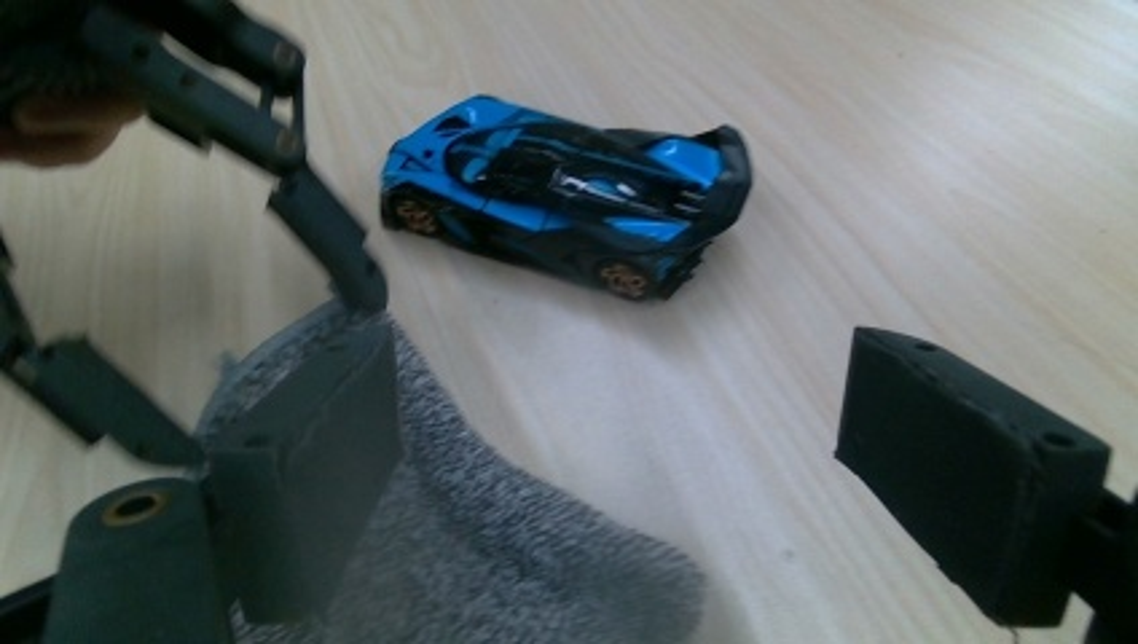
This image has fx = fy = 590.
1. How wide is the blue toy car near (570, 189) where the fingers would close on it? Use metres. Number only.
0.060
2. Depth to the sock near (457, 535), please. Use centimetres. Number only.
14.6
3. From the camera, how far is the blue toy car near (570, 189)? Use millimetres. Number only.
210
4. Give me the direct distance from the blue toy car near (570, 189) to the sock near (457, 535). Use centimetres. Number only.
12.3
